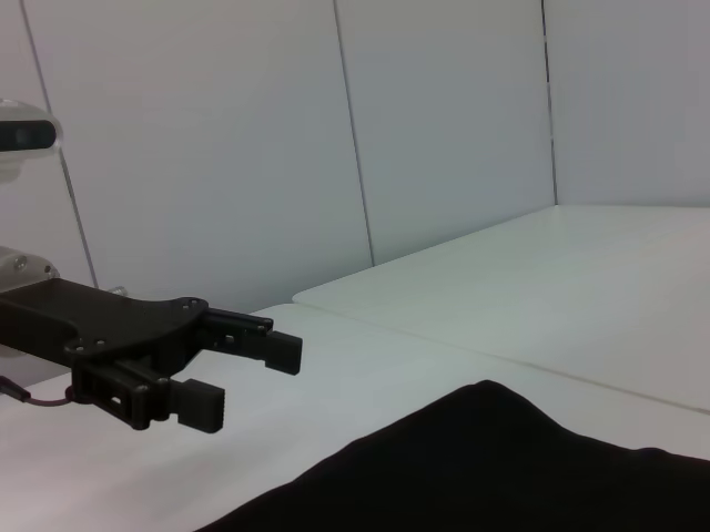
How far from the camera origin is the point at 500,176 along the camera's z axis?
1.18 metres

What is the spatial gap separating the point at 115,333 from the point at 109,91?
0.55 m

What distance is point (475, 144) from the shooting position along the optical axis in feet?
3.73

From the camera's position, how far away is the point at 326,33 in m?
0.97

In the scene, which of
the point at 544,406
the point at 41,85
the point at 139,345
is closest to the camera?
the point at 139,345

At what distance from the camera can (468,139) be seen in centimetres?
113.0

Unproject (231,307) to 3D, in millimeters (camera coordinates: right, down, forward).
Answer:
(-186, 56, 952)

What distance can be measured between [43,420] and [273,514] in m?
0.32

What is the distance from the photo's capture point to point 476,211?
1160mm

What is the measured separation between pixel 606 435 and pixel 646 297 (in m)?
0.29

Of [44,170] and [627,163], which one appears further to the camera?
[627,163]

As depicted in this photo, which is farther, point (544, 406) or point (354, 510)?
point (544, 406)

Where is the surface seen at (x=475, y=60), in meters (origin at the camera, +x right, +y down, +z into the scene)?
(0.186, -0.342, 1.113)

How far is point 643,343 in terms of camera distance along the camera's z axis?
577 mm

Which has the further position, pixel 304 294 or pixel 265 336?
pixel 304 294

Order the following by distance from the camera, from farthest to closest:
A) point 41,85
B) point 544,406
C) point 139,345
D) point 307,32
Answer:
point 307,32 → point 41,85 → point 544,406 → point 139,345

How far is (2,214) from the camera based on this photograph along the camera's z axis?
788mm

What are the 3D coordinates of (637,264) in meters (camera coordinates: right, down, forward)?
(0.326, -0.004, 0.803)

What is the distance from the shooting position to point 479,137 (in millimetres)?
1142

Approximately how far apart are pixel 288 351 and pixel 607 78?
2.881 ft

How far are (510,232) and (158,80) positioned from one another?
22.97 inches

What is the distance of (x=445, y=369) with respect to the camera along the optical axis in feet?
1.93

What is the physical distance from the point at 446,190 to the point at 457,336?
501mm
